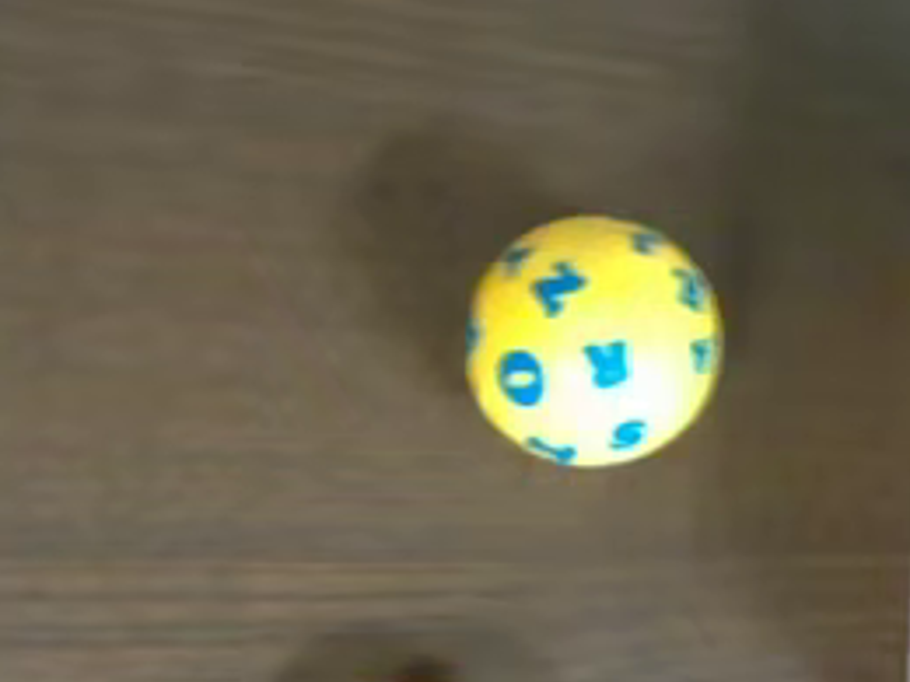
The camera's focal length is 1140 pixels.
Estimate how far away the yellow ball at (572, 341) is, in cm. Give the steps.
Physical span: about 6.3 cm
Endpoints: (470, 341), (719, 341)
Span in pixels = 719 - 470 = 249 px
Distance from the camera = focal length * physical span / span in pixels = 1140 * 6.3 / 249 = 28.8 cm
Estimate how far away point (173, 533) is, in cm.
30.9
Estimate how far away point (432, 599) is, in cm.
31.8
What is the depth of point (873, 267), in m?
0.36
